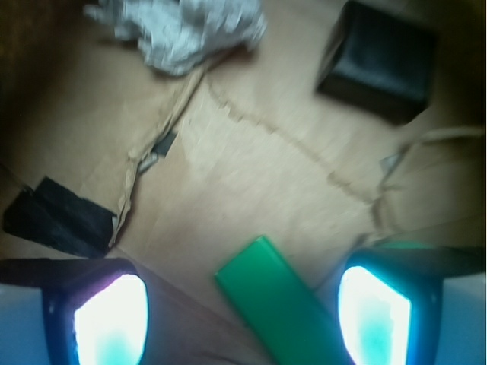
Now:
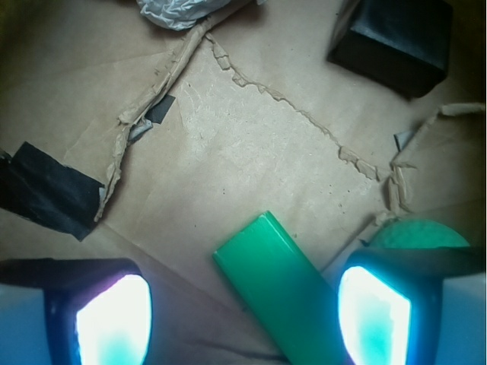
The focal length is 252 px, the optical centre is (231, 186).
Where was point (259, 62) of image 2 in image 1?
[253, 98]
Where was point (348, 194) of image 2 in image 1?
[340, 216]
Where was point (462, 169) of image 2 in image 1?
[450, 188]
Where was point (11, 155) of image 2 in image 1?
[33, 188]
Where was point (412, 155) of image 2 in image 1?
[401, 178]
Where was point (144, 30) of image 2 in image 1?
[148, 74]
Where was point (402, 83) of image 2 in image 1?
[387, 111]
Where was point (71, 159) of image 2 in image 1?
[87, 191]
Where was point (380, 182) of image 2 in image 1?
[369, 205]
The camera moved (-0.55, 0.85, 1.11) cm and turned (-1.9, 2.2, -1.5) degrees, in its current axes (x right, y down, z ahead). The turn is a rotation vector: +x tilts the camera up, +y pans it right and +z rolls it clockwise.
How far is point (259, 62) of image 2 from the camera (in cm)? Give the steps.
Match in image 1: (253, 98)
Lens distortion: small
Corrected for the turn = (253, 98) rotated by (1.9, -2.2, 1.5) degrees = (246, 89)
Disparity in y = 89 - 62 = 27 px
Pixels from centre = 89 - 186 = -97 px
Depth = (focal length * move down - pixels from centre * move ahead) / disparity = (252 * 0.85 - (-97) * 1.11) / 27 = (214.2 - (-107.67)) / 27 = 321.87 / 27 = 11.9 cm
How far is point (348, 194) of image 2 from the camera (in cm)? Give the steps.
Match in image 1: (340, 216)
Lens distortion: small
Corrected for the turn = (340, 216) rotated by (1.9, -2.2, 1.5) degrees = (328, 210)
Disparity in x = 328 - 348 = -20 px
Pixels from centre = 328 - 231 = 97 px
Depth = (focal length * move right - pixels from centre * move ahead) / disparity = (252 * (-0.55) - 97 * 1.11) / (-20) = (-138.6 - 107.67) / (-20) = -246.27 / (-20) = 12.3 cm
